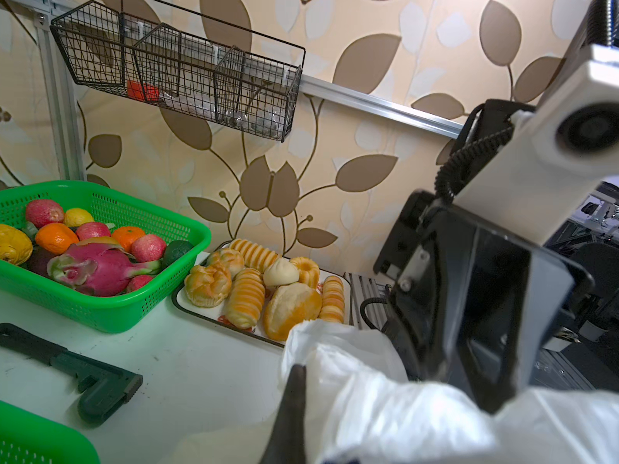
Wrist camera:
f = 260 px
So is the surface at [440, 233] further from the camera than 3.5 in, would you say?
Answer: yes
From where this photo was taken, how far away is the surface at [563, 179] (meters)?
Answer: Close to 0.120 m.
